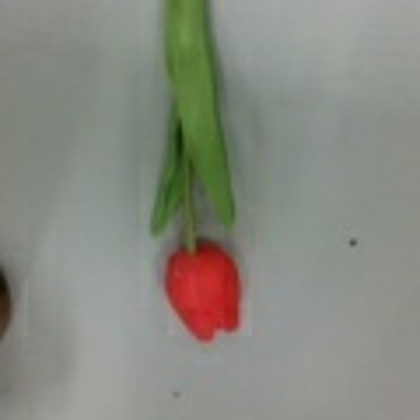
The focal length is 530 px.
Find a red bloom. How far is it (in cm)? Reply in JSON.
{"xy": [204, 292], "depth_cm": 22.8}
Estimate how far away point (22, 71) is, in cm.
22.2
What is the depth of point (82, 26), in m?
0.215
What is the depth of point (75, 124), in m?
0.230
